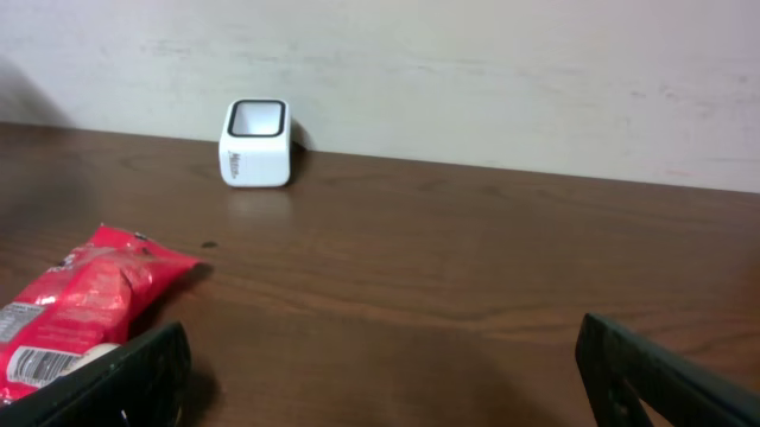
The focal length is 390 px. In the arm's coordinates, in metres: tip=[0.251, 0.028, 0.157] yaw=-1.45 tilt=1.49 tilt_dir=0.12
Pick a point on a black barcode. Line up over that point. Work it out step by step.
Black barcode: at (38, 363)
Spot straight below the gripper: below the picture
Offset right in the picture ~ -0.203 m
Offset up in the picture ~ 0.093 m
Picture right, in the arm's axes = (cos(yaw), sin(yaw)) = (cos(-1.45), sin(-1.45)) = (0.121, -0.993)
Picture up, in the arm's axes = (-sin(yaw), cos(yaw)) = (0.993, 0.121)
Move = offset right * picture right + offset up * picture up = -0.203 * (0.121, -0.993) + 0.093 * (0.993, 0.121) = (0.068, 0.213) m
Target = tip + move = (0.251, 0.028) + (0.068, 0.213) = (0.319, 0.241) m
Distance to move = sqrt(0.068**2 + 0.213**2) = 0.224 m
Lined up already (within 0.02 m)? 0.224 >= 0.02, so no
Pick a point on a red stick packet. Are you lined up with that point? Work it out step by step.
Red stick packet: at (73, 312)
Spot straight below the gripper: below the picture
Offset right in the picture ~ -0.207 m
Offset up in the picture ~ 0.131 m
Picture right, in the arm's axes = (cos(yaw), sin(yaw)) = (cos(-1.45), sin(-1.45)) = (0.121, -0.993)
Picture up, in the arm's axes = (-sin(yaw), cos(yaw)) = (0.993, 0.121)
Move = offset right * picture right + offset up * picture up = -0.207 * (0.121, -0.993) + 0.131 * (0.993, 0.121) = (0.105, 0.221) m
Target = tip + move = (0.251, 0.028) + (0.105, 0.221) = (0.356, 0.249) m
Distance to move = sqrt(0.105**2 + 0.221**2) = 0.245 m
Lined up (within 0.02 m)? 0.245 >= 0.02, so no
